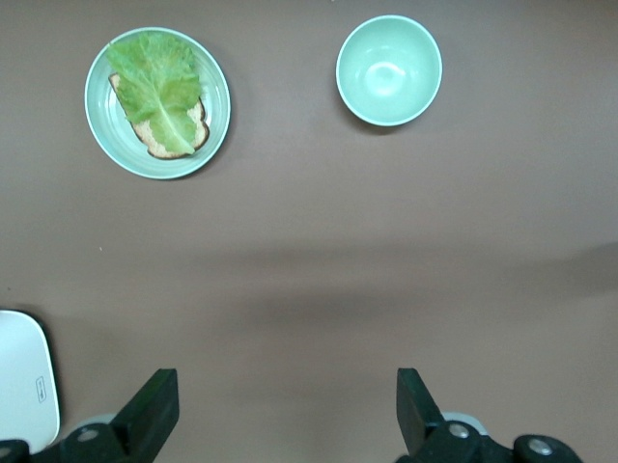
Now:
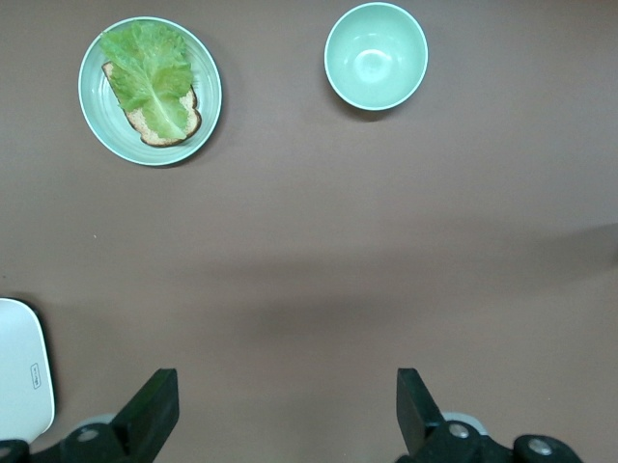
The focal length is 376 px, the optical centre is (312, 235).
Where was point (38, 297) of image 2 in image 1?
[43, 309]
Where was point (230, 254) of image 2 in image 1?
[237, 268]
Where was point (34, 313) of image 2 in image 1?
[39, 325]
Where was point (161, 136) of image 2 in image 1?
[169, 149]
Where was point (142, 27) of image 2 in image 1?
[150, 38]
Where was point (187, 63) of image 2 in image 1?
[196, 75]
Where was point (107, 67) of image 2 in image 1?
[114, 78]
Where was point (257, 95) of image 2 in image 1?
[266, 108]
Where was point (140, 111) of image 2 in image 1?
[147, 123]
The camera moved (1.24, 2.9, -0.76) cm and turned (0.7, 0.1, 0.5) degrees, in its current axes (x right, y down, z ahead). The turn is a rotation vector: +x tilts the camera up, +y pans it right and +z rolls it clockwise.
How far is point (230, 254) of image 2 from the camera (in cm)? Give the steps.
Match in image 1: (237, 268)
Lens distortion: small
Without the rotation = (237, 268) rotated by (-0.7, -0.1, -0.5) degrees = (237, 273)
Disparity in y = 273 - 254 = 19 px
Pixels from centre = 273 - 235 = 38 px
Depth = (focal length · move down - pixels from centre · move ahead) / disparity = (376 · 2.9 - 38 · (-0.76)) / 19 = (1090.4 - (-28.88)) / 19 = 1119.28 / 19 = 58.9 cm
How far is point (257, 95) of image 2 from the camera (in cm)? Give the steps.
Match in image 1: (266, 108)
Lens distortion: small
Without the rotation = (266, 108) rotated by (-0.7, -0.1, -0.5) degrees = (264, 113)
Disparity in y = 113 - 95 = 18 px
Pixels from centre = 113 - 235 = -122 px
Depth = (focal length · move down - pixels from centre · move ahead) / disparity = (376 · 2.9 - (-122) · (-0.76)) / 18 = (1090.4 - 92.72) / 18 = 997.68 / 18 = 55.4 cm
